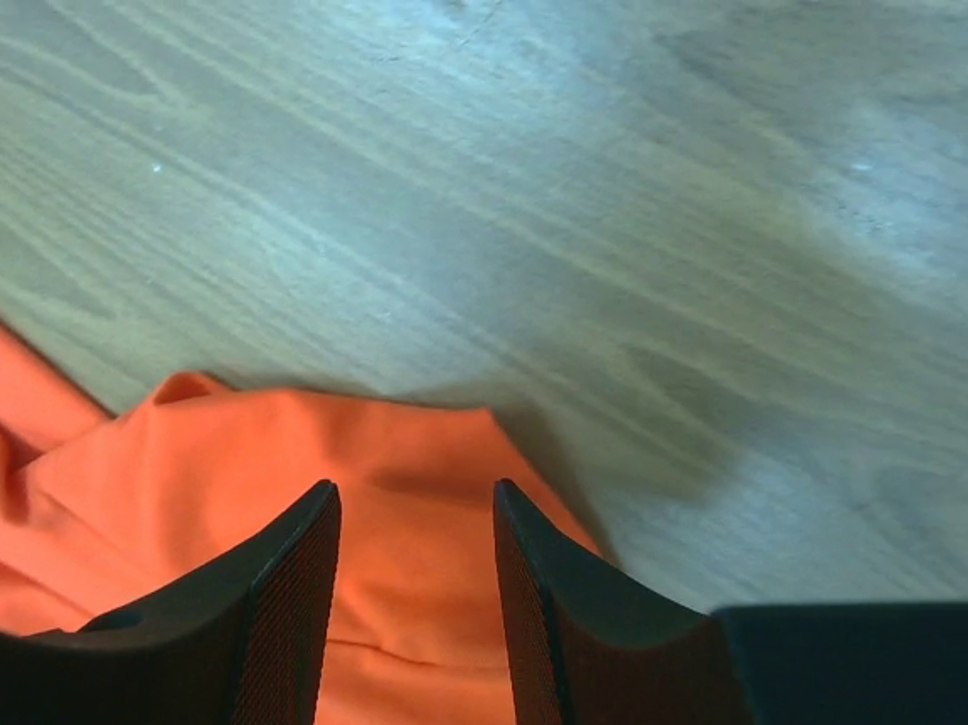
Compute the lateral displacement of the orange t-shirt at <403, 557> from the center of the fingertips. left: 4 millimetres
